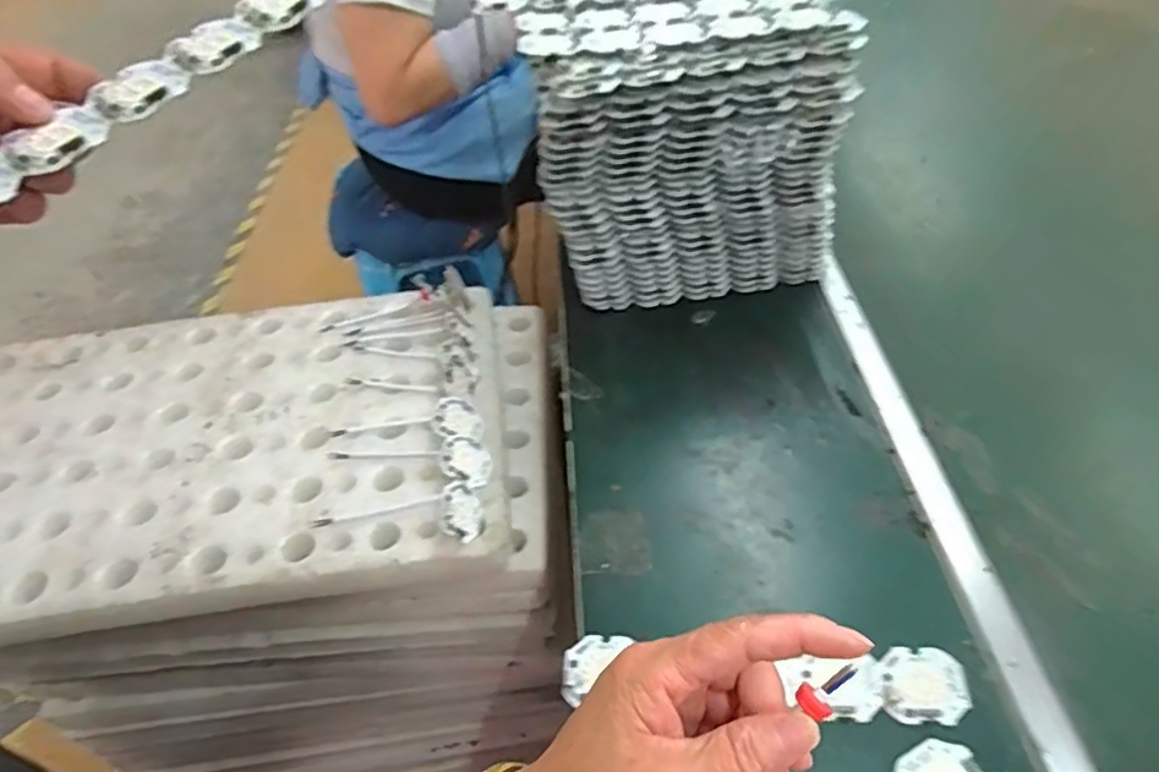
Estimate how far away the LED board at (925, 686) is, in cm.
41.1
